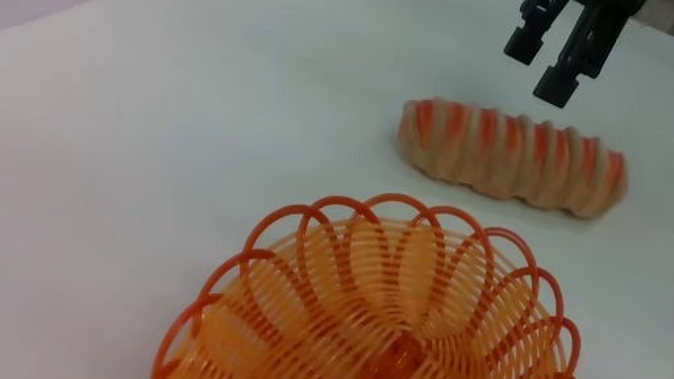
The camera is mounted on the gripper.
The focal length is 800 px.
If I'm looking through this camera, how far away is the bread? Tell me briefly.
17.6 inches from the camera.
Before the grasp: does the bread fit within a 3.7 inches grip aperture?
yes
How long is the bread at its longest point? Tell me briefly.
It measures roughly 5.4 inches.
